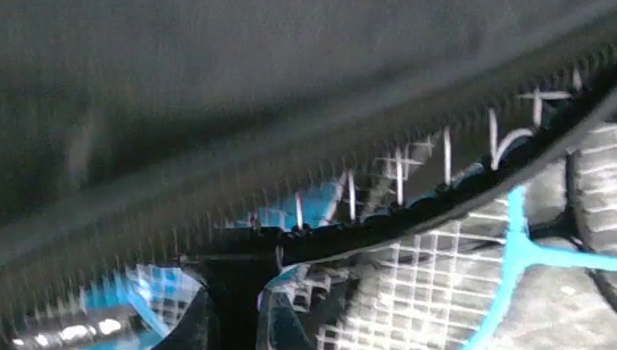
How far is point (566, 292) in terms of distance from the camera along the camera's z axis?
0.310 m

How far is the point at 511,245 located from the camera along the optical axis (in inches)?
11.49

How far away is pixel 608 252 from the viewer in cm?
30.3

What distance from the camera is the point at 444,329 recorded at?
1.080 feet

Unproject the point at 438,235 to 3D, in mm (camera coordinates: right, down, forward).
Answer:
(73, 35, 329)

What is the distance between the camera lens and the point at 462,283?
12.83 inches

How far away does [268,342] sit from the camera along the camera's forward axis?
3.91 inches

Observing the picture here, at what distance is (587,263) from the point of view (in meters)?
0.288

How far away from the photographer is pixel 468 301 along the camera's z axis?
1.066ft

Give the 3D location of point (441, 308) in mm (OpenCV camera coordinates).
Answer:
(76, 77, 330)

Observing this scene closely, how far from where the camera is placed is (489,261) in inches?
12.65

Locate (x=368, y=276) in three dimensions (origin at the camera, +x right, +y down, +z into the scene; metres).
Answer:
(0.035, 0.061, 0.343)
